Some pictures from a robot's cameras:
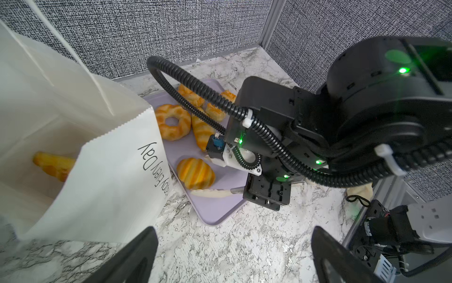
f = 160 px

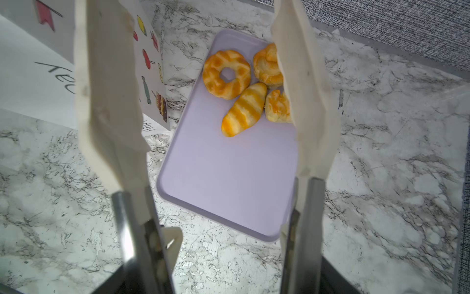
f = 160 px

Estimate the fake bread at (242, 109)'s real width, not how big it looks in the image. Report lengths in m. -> About 0.059 meters.
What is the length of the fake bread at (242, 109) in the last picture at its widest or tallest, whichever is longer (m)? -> It measures roughly 0.127 meters.
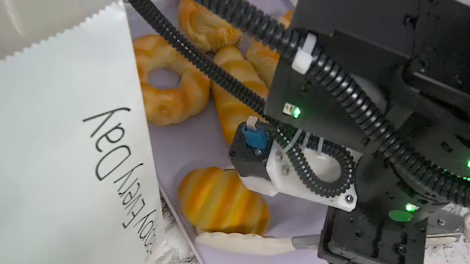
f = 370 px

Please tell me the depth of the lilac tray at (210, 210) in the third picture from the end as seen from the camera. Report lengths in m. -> Maybe 0.364 meters.
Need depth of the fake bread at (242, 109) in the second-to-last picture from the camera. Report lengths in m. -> It's about 0.324 meters away.
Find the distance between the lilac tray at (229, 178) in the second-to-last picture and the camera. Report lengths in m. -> I'd say 0.336 meters.
